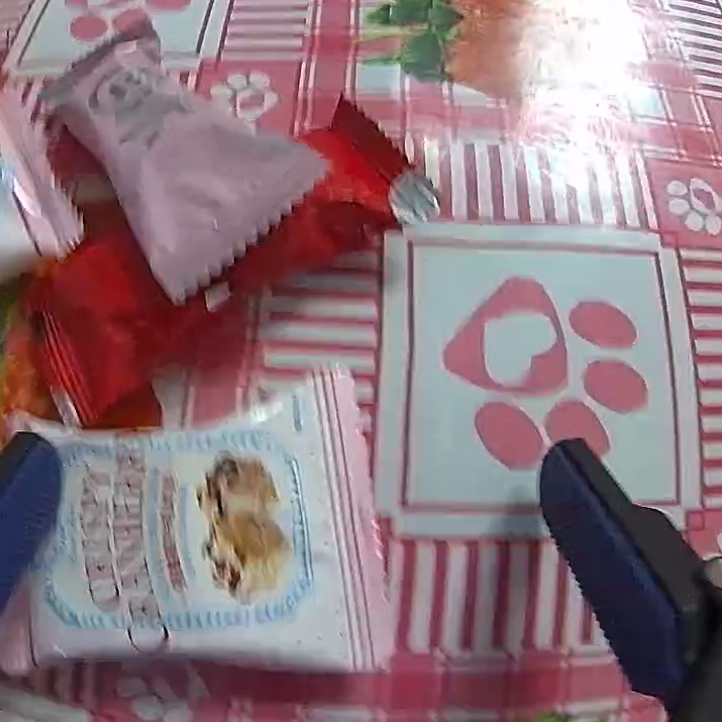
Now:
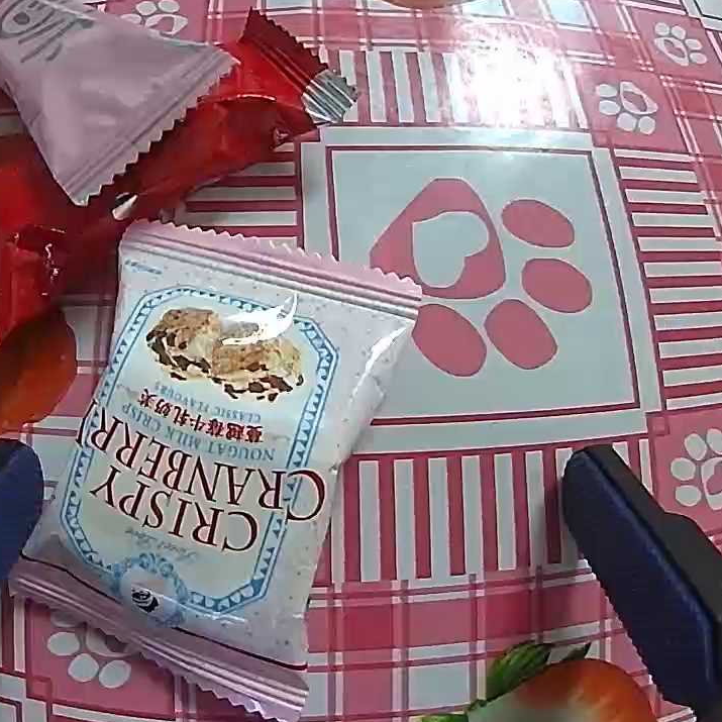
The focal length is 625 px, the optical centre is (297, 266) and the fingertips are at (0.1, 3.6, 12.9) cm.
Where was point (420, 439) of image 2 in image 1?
[475, 525]
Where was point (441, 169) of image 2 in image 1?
[516, 267]
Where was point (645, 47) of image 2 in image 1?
[717, 141]
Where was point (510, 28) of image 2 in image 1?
[589, 120]
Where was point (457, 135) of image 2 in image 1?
[533, 233]
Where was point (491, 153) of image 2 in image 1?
[563, 253]
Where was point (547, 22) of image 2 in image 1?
[625, 114]
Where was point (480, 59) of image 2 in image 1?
[558, 153]
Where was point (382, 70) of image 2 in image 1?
[465, 163]
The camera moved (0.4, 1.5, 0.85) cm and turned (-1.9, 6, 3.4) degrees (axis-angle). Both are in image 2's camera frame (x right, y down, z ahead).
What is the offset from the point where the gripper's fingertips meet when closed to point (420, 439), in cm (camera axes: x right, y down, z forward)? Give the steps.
Same point in image 1: (475, 525)
Lens distortion: too large to triangulate
Depth ≈ 11.5 cm
Right of the camera ≈ 2.4 cm
Down from the camera ≈ 3.3 cm
From the fingertips = (right, down, depth) − fingertips = (2.4, 3.3, 11.5) − (0.1, 3.6, 12.9) = (2.3, -0.3, -1.4) cm
Between the fingers? maybe
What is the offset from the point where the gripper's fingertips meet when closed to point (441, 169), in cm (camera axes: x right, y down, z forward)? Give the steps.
Same point in image 1: (516, 267)
Lens distortion: small
Without the rotation = (516, 267) rotated by (1.9, -6, -3.4) degrees = (444, 236)
Parallax in y = 236 − 169 = 67 px
Pixels from centre = 236 − 266 = -30 px
Depth = (focal length × move down − pixels from centre × move ahead) / parallax = (625 × 1.5 − (-30) × 0.85) / 67 = (937.5 − (-25.5)) / 67 = 963 / 67 = 14.4 cm
Right of the camera = (x − centre x) × depth / focal length = (441 − 297) × 14.4 / 625 = 3.3 cm
Down from the camera = (y − centre y) × depth / focal length = (169 − 266) × 14.4 / 625 = -2.2 cm
From the fingertips = (right, down, depth) − fingertips = (3.3, -2.2, 14.4) − (0.1, 3.6, 12.9) = (3.2, -5.8, 1.5) cm
Between the fingers? no
